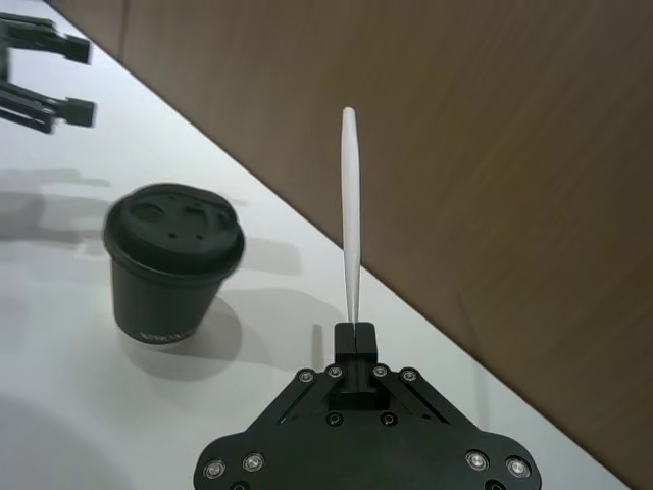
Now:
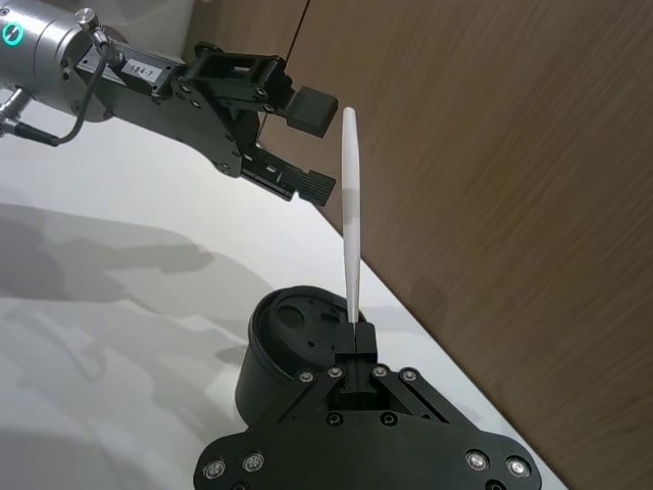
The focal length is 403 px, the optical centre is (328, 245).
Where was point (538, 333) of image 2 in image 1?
[396, 192]
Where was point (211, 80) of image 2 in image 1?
moved
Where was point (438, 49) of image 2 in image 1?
out of view
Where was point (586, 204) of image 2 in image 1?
[418, 54]
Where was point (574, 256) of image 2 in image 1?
[416, 109]
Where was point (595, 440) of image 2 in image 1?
[453, 275]
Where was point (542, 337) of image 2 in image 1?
[400, 195]
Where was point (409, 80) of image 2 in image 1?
out of view
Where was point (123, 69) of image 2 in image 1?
out of view
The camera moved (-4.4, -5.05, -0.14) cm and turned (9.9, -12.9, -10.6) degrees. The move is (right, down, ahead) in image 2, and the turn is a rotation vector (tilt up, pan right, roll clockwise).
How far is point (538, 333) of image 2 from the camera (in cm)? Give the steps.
Same point in image 1: (396, 192)
Lens distortion: small
With the camera's turn undone = (396, 192) rotated by (-9.9, 12.9, 10.6) degrees = (497, 284)
Disparity in y = 284 - 333 = -49 px
Pixels from centre = 284 - 245 = 39 px
Depth = (focal length * move down - pixels from centre * move ahead) / disparity = (403 * (-5.05) - 39 * (-0.14)) / (-49) = (-2035.15 - (-5.46)) / (-49) = -2029.69 / (-49) = 41.4 cm
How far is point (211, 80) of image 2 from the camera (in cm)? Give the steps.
Same point in image 1: it moved, so can't triangulate
Depth: about 18.6 cm
